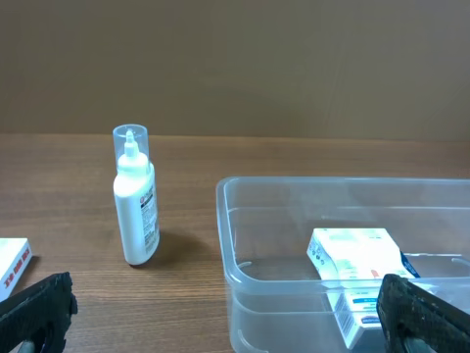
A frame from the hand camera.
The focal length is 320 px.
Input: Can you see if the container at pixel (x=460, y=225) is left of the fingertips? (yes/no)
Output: no
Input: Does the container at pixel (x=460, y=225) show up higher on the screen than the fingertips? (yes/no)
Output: Yes.
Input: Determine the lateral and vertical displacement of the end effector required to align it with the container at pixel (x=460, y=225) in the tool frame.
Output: Right: 0.252m / down: 0.125m.
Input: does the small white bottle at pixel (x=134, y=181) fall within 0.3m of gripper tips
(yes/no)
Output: yes
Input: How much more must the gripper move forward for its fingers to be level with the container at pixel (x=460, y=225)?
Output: Approx. 0.214m.
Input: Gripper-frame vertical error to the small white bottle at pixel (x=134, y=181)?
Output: Down: 0.058m.
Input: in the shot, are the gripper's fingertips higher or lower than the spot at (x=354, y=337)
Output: Higher.
